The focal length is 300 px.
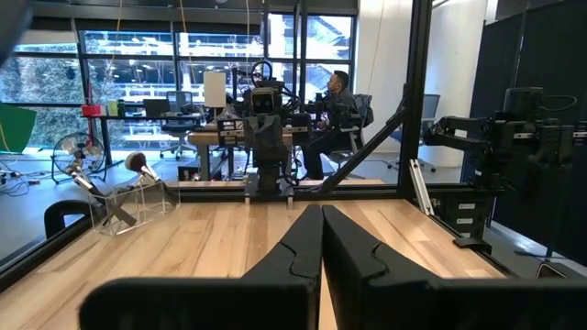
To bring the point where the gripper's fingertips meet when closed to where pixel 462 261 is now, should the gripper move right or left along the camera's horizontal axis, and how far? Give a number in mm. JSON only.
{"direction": "right", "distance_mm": 268}

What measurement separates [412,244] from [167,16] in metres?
4.618

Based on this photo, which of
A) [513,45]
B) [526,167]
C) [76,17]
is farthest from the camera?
[76,17]

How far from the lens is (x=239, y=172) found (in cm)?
319.3

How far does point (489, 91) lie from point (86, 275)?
9.960ft

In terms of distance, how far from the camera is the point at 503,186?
790 mm

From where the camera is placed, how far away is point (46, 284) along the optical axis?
418mm

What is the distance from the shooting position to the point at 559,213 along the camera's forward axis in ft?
6.625

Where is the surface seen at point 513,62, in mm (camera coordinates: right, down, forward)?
(1720, -830, 2321)

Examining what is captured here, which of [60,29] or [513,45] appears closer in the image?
[513,45]

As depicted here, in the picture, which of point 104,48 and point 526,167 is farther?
point 104,48

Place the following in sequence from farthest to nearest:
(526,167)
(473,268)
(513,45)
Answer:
(513,45) → (526,167) → (473,268)

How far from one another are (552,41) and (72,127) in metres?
5.327

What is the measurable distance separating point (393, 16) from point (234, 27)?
2.192 m

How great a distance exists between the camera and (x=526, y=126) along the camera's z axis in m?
0.721

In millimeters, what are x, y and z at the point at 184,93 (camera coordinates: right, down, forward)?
(-1499, -1001, 4015)

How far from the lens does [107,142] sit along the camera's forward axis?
13.007 ft

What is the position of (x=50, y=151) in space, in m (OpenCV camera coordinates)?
(-3.371, -0.222, 4.052)

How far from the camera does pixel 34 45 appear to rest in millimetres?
3998

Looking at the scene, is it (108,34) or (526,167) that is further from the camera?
(108,34)

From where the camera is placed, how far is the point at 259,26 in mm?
4198

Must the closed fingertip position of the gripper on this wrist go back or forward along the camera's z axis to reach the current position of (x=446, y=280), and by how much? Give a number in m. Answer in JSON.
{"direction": "back", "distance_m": 0.073}

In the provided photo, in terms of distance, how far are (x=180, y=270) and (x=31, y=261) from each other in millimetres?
230

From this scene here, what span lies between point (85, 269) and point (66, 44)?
16.104 feet

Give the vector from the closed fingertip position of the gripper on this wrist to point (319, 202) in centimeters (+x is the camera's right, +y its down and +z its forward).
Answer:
(5.1, 6.8, 64.5)

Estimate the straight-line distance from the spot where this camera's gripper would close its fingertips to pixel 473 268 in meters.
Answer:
0.477

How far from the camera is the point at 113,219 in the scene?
586 mm
